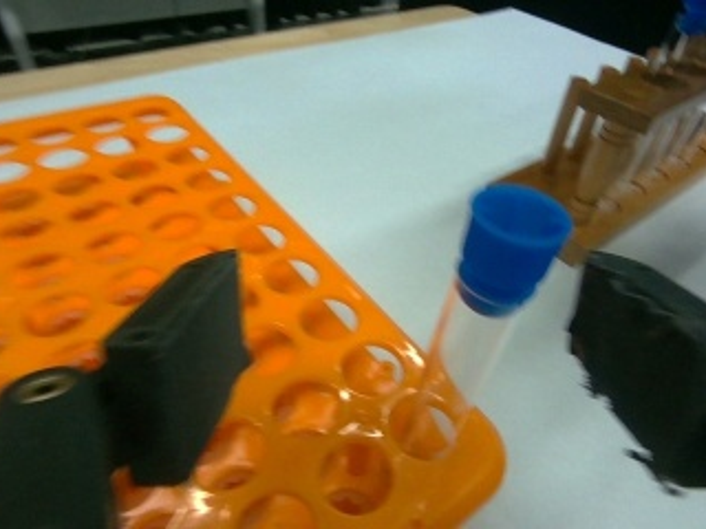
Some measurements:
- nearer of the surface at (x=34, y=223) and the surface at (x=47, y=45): The surface at (x=34, y=223).
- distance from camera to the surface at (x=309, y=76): 40.4 cm.
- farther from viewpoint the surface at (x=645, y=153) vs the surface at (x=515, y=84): The surface at (x=515, y=84).
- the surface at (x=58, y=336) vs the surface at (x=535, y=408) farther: The surface at (x=535, y=408).
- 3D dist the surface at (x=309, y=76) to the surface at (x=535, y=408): 32.5 cm.
